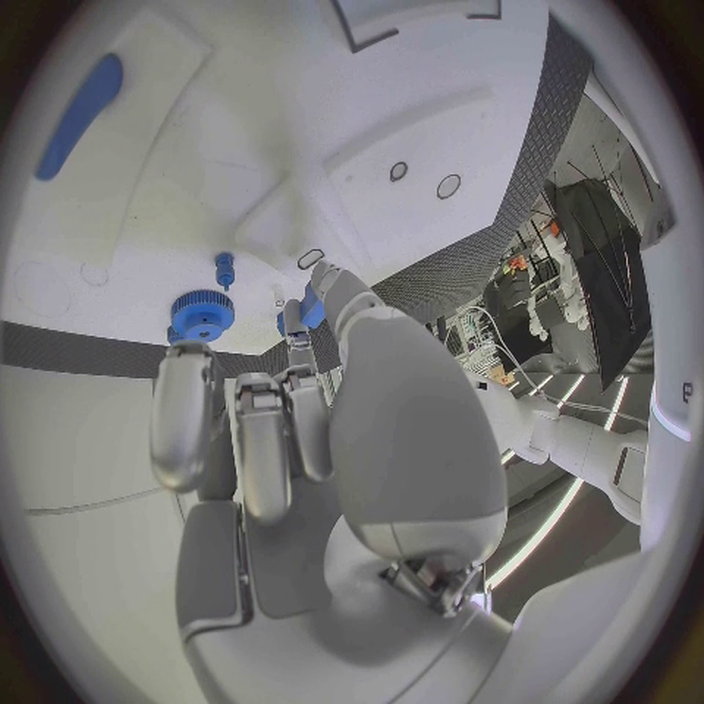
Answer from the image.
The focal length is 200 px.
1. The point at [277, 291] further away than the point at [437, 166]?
Yep.
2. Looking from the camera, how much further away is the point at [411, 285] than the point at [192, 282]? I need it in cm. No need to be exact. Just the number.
17
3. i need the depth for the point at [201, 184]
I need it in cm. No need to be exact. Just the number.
8
